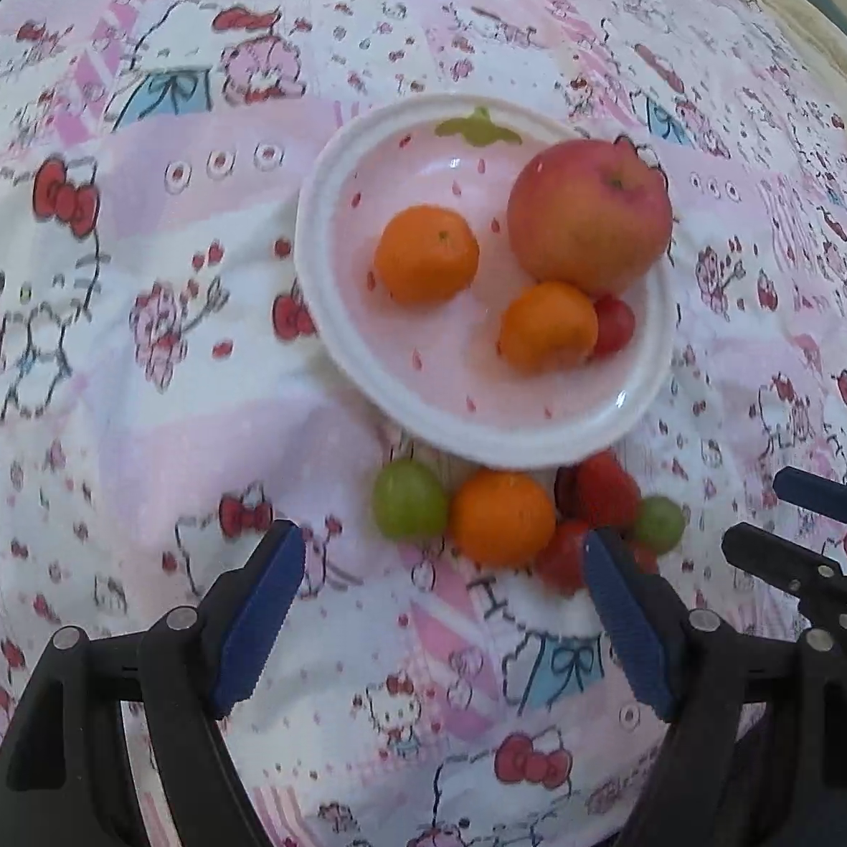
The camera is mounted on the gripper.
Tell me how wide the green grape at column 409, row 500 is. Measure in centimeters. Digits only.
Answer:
3.0
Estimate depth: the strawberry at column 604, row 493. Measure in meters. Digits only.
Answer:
0.179
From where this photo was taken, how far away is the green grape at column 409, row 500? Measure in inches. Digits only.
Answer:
6.4
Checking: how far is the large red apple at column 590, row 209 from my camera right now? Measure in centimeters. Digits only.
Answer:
15.9
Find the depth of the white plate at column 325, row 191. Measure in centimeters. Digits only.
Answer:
16.7
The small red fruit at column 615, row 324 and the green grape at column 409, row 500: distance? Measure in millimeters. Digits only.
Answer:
129
